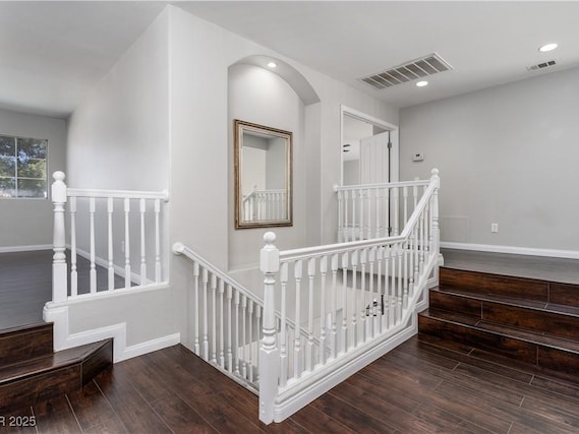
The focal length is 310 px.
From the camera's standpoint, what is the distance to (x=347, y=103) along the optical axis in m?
4.37

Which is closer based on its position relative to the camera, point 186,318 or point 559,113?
point 186,318

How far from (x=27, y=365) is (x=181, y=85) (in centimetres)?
233

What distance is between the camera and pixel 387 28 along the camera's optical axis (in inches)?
116

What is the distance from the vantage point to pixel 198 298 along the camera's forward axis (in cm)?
286

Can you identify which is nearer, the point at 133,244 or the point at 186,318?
the point at 186,318

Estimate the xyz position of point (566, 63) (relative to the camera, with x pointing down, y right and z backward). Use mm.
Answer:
(-1862, 3357, -3535)

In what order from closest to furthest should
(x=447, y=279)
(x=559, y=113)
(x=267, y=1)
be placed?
(x=267, y=1) → (x=447, y=279) → (x=559, y=113)

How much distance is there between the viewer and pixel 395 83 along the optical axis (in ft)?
13.9

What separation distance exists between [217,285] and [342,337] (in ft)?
4.53

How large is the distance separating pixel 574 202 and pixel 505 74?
1859 millimetres

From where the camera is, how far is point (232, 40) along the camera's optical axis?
3130mm

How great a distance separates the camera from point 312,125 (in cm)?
415

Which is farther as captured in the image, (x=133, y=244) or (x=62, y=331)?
(x=133, y=244)

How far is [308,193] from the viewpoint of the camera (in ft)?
13.8

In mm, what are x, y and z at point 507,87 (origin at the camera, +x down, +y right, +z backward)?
(-1816, 3064, -4140)

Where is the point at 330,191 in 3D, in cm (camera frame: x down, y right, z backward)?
(-35, 57, -418)

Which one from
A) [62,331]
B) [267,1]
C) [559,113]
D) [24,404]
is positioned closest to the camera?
[24,404]

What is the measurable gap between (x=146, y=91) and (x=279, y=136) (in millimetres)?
1556

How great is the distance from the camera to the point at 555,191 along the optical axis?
12.4 feet

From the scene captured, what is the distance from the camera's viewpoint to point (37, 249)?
592 centimetres

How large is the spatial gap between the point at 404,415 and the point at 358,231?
2.57 metres

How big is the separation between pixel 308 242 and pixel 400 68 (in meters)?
2.52
